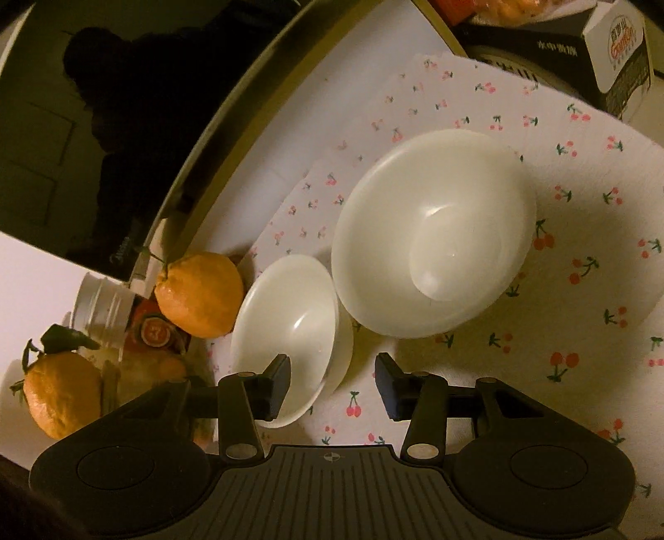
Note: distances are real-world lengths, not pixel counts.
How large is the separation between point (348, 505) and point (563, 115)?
0.718 feet

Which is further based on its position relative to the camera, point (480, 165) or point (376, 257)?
point (376, 257)

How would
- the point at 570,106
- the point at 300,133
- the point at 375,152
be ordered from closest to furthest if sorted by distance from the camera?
the point at 570,106 < the point at 375,152 < the point at 300,133

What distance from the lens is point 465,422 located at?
0.445 ft

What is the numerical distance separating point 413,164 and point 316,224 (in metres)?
0.127

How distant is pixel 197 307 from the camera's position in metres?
0.283

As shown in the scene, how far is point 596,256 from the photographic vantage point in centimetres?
11.0

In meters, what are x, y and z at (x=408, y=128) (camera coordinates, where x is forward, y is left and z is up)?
(0.232, -0.064, 0.134)

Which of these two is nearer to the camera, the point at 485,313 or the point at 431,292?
the point at 485,313

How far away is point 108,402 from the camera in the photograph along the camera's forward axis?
0.239 meters

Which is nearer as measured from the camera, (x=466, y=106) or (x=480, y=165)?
(x=480, y=165)

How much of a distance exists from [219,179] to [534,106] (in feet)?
1.005

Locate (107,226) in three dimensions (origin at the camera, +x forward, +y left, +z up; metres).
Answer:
(0.247, 0.227, 0.062)

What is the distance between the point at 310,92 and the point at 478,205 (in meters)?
0.222

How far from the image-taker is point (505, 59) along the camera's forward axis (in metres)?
0.354

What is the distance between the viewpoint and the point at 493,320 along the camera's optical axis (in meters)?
0.145

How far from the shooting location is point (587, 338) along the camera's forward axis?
0.346 feet

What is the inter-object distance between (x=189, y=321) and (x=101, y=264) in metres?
0.124

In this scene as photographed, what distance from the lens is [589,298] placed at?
0.358 feet

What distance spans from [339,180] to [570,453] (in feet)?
0.895

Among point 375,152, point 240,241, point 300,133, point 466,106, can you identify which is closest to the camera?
point 466,106

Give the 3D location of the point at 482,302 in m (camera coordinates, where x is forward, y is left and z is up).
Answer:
(0.111, -0.058, -0.006)

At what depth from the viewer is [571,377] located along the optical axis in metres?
0.106
